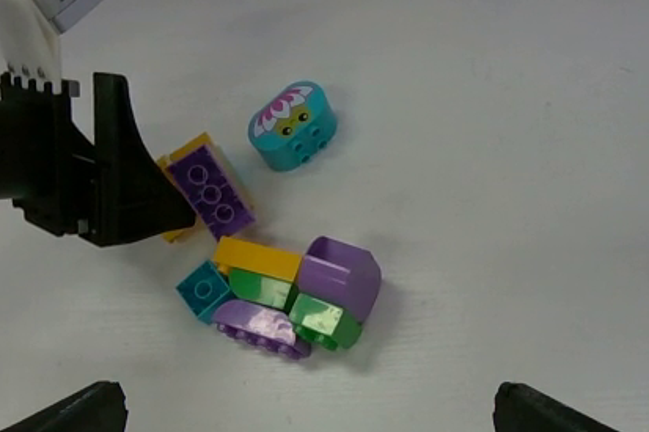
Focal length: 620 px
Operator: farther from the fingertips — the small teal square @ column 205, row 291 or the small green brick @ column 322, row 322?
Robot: The small teal square
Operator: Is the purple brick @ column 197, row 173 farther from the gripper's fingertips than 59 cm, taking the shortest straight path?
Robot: No
